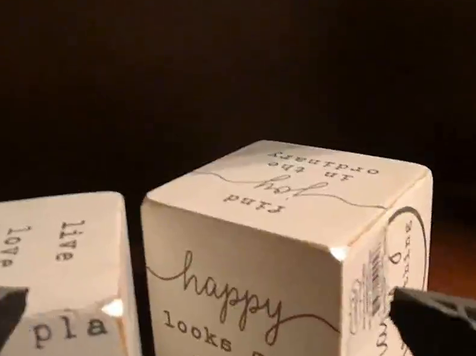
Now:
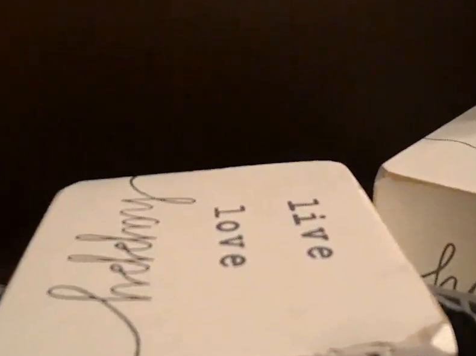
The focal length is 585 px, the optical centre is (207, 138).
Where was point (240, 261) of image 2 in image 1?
[8, 263]
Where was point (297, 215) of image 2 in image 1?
[64, 232]
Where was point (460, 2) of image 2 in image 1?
[288, 50]
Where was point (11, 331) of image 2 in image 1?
out of view
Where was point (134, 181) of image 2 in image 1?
out of view
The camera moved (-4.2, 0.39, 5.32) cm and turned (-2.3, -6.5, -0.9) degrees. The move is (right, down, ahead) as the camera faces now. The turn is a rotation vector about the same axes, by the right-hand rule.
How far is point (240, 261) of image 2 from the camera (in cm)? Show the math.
Same point in image 1: (8, 263)
Lens distortion: small
Corrected for the turn = (8, 263) rotated by (2.3, 6.5, 0.9) degrees = (79, 233)
Parallax in x = 79 - 240 = -161 px
Pixels from centre = 79 - 207 = -128 px
Depth = (focal length * move right - pixels from centre * move ahead) / parallax = (585 * (-4.2) - (-128) * 5.32) / (-161) = (-2457 - (-680.96)) / (-161) = -1776.04 / (-161) = 11.0 cm
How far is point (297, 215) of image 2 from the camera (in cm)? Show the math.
Same point in image 1: (64, 232)
Lens distortion: small
Corrected for the turn = (64, 232) rotated by (2.3, 6.5, 0.9) degrees = (132, 205)
Parallax in x = 132 - 297 = -165 px
Pixels from centre = 132 - 207 = -75 px
Depth = (focal length * move right - pixels from centre * move ahead) / parallax = (585 * (-4.2) - (-75) * 5.32) / (-165) = (-2457 - (-399)) / (-165) = -2058 / (-165) = 12.5 cm
